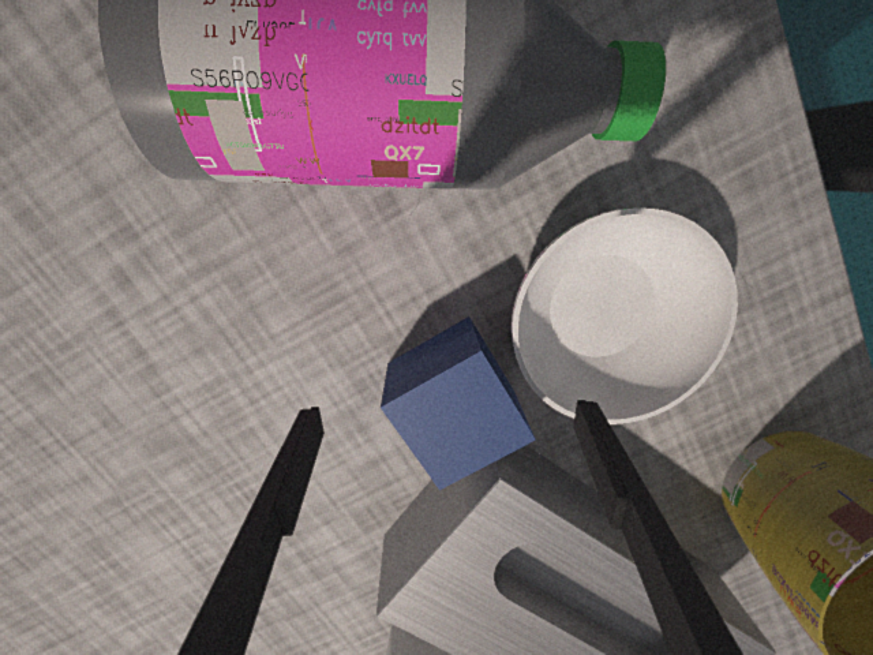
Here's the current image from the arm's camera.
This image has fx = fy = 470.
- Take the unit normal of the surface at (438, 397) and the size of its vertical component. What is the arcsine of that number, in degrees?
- ~90°.
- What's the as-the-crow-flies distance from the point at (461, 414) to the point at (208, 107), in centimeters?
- ~13.0 cm.
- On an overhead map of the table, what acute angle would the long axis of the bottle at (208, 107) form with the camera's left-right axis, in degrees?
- ~2°.
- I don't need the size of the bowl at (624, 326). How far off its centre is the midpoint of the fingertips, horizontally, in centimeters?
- ~7.6 cm.
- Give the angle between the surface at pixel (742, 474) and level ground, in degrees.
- ~79°.
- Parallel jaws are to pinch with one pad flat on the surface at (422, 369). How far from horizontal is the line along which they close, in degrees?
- ~0°.
